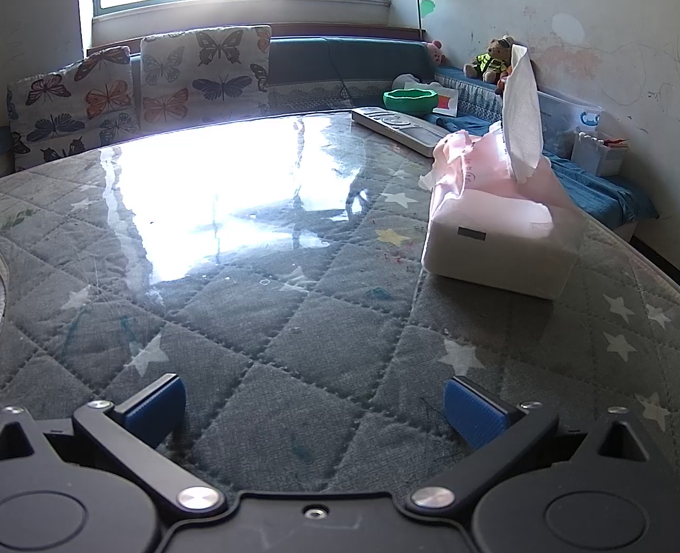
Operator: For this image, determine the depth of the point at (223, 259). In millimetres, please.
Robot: 229 millimetres.
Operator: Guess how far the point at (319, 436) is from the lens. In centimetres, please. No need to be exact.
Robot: 14 centimetres.
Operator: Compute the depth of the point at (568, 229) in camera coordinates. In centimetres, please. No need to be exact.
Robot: 18 centimetres.
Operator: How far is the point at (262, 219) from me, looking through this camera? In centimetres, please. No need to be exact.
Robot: 27 centimetres.
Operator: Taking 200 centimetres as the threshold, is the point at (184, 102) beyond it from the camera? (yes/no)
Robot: No.
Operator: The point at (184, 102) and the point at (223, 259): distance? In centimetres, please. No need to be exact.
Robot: 163 centimetres.
